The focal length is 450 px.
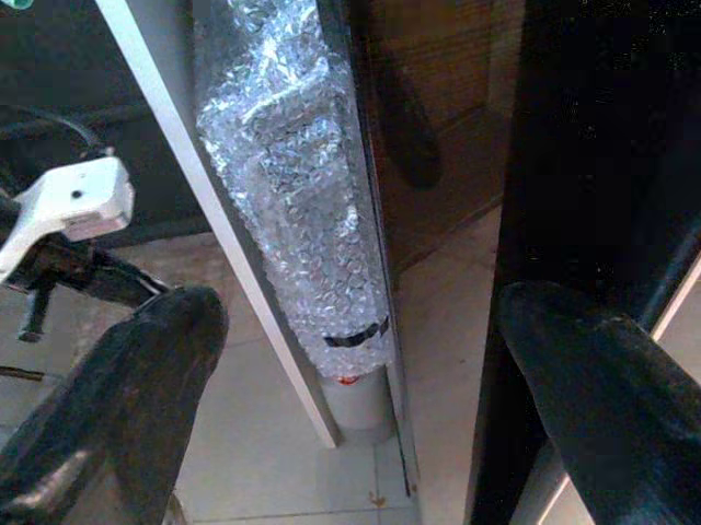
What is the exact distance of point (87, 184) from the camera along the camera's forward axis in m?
0.271

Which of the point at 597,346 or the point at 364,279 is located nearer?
the point at 597,346

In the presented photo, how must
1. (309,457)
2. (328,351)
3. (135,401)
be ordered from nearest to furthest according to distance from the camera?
(135,401) < (328,351) < (309,457)

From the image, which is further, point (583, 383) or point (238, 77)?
point (238, 77)

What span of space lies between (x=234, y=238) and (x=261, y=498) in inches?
23.62

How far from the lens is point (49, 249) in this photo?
0.934 feet

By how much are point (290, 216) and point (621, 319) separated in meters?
0.228

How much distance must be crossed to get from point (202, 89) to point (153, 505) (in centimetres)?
27.3

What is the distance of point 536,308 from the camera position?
0.085 m

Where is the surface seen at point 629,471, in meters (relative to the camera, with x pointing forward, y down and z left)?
(0.062, 0.030, -0.039)

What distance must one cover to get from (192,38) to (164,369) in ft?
1.011

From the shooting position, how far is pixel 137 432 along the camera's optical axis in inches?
2.48

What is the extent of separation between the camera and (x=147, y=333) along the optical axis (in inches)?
2.88

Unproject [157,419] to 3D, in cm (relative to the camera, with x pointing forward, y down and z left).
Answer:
(6.8, 2.5, 3.0)

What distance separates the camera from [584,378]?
0.229ft

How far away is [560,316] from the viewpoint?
7.9 centimetres

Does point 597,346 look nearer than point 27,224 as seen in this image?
Yes

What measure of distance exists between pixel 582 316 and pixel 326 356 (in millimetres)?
309

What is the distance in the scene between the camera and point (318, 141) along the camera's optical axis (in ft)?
0.859

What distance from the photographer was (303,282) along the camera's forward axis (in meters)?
0.317

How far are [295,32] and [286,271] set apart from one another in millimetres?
152

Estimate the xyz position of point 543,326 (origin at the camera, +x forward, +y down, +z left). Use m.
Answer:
(0.081, 0.013, -0.035)

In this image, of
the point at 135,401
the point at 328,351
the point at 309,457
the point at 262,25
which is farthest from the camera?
the point at 309,457
